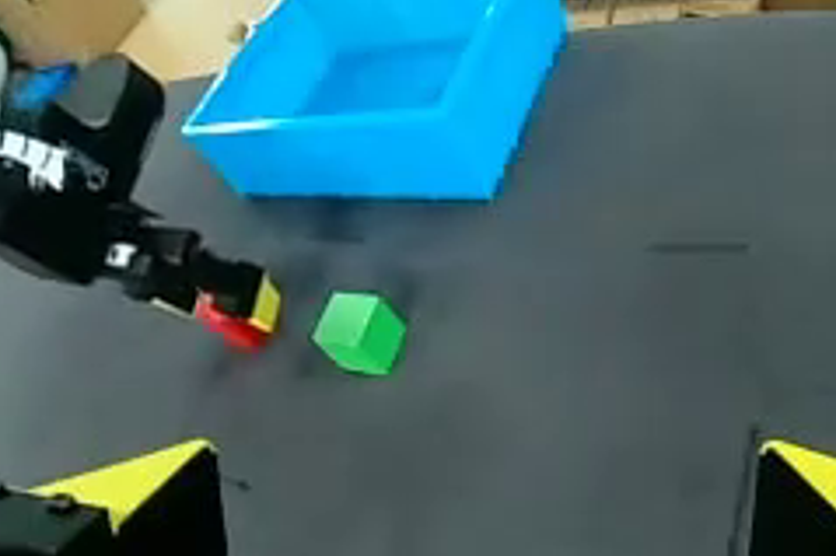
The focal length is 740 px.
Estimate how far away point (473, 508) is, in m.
0.29
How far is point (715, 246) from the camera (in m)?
0.34
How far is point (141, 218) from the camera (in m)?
0.32
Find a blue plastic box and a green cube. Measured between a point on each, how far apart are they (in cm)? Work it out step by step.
Blue plastic box: at (386, 82), depth ≈ 54.3 cm
Green cube: at (362, 333), depth ≈ 34.7 cm
Gap across the image ≈ 15.3 cm
Depth gap = 54.3 - 34.7 = 19.6 cm
Distance = √(gap across the image² + depth gap²) = √(15.3² + 19.6²) = 24.9 cm
